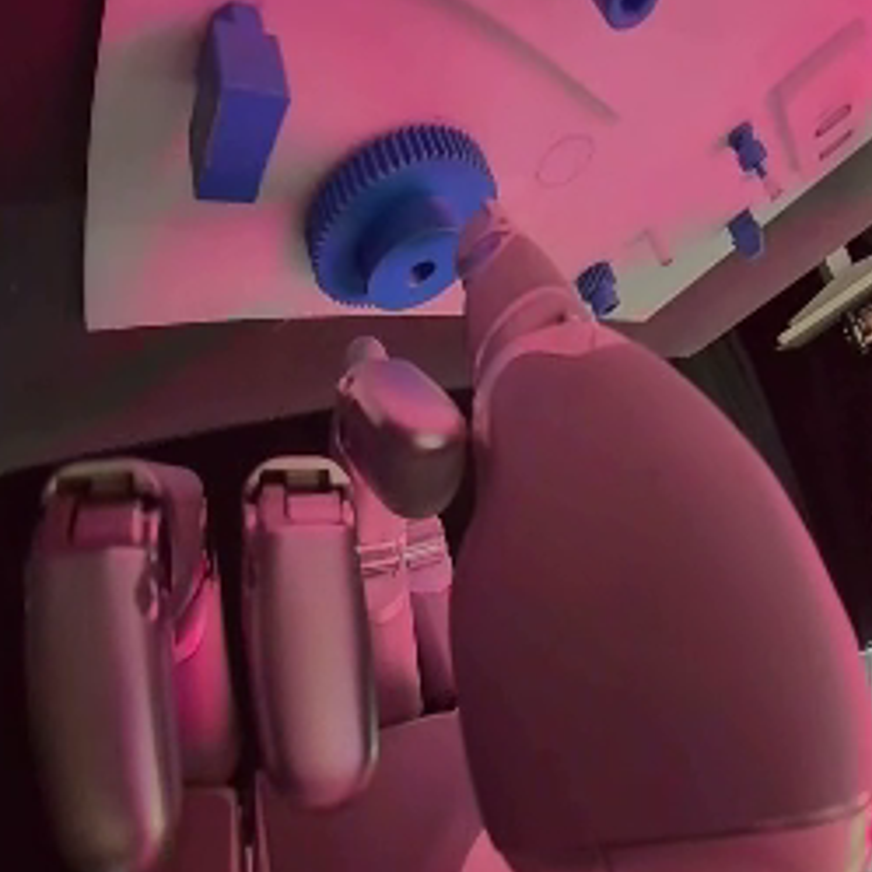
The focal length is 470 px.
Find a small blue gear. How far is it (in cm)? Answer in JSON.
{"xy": [383, 232], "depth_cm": 12.2}
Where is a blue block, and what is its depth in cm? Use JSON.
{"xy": [243, 99], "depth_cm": 6.3}
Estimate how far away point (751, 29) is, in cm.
11.8
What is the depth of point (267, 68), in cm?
6.6
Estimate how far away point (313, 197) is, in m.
0.12
